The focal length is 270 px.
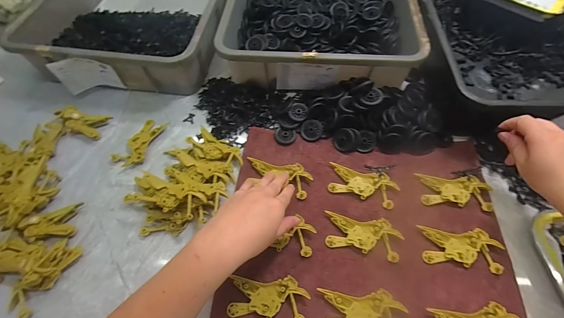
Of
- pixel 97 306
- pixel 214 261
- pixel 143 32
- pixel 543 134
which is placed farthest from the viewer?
pixel 143 32

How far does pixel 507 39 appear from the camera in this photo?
55.7cm

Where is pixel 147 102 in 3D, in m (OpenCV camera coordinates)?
(-0.263, -0.110, 0.531)

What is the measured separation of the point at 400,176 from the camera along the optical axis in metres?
0.43

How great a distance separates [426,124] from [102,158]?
0.55 metres

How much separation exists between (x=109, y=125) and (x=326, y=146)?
39.8 cm

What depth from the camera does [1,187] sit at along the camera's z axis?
0.45 m

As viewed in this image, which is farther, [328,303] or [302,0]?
[302,0]

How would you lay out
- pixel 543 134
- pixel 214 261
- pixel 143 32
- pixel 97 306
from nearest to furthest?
pixel 214 261 < pixel 543 134 < pixel 97 306 < pixel 143 32

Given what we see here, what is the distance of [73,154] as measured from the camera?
1.559 feet

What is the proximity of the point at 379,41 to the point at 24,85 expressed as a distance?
688 mm

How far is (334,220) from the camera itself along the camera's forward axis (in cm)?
39.7

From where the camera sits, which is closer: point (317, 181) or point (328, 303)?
point (328, 303)

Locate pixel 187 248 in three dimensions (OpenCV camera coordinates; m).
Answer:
(-0.094, 0.090, 0.272)

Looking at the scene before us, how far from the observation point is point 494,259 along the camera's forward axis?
1.201 feet

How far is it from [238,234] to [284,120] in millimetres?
270

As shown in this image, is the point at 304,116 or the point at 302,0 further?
the point at 302,0

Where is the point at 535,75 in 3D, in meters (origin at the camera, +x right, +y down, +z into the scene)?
(0.493, -0.162, 0.530)

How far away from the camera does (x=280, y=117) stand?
49.7 centimetres

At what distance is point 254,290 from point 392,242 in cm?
19.9

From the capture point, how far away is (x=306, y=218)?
0.40 m

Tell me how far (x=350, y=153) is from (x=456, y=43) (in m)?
0.37

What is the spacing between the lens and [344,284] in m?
0.36
